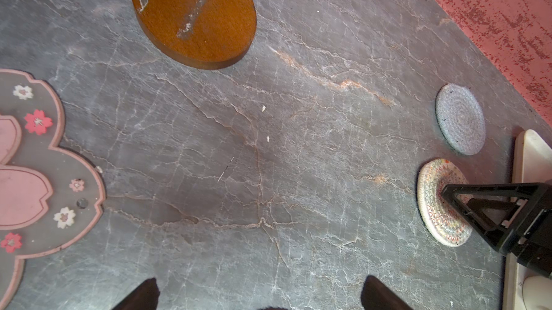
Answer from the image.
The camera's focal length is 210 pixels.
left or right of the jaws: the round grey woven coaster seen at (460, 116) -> I'm going with right.
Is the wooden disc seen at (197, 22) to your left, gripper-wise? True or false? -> True.
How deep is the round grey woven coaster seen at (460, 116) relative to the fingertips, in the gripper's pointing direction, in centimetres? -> Estimated 24.5 centimetres.
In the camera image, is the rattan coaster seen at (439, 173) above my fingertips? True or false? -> True.
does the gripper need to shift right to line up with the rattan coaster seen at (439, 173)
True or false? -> True.
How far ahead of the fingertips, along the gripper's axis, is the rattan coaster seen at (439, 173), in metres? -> Approx. 0.174 metres.
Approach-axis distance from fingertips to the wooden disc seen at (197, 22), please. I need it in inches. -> Around 6.3 inches to go.
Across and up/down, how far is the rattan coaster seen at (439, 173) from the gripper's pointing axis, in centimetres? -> Move 23.5 centimetres to the right and 3.6 centimetres down.
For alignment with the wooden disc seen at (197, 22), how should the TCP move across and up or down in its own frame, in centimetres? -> Aligning the claw with the wooden disc seen at (197, 22) in the tool frame takes 5.3 centimetres to the left and 11.5 centimetres up.
